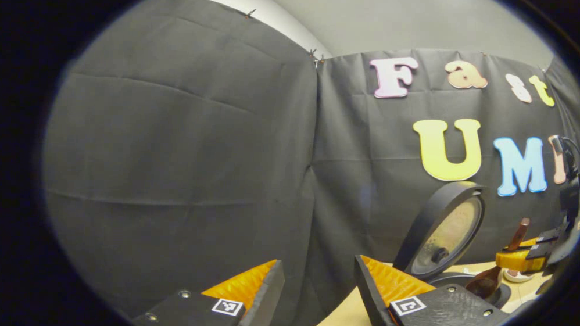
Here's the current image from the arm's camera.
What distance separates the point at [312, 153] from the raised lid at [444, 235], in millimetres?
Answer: Approx. 839 millimetres
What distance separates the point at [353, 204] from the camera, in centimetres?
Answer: Approx. 82.8 centimetres
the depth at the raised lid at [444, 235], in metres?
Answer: Approx. 0.244 metres
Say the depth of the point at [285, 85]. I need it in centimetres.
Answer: Approx. 95.7 centimetres
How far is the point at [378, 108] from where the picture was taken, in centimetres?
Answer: Approx. 88.6 centimetres
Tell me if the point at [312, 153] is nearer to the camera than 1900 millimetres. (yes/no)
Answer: Yes
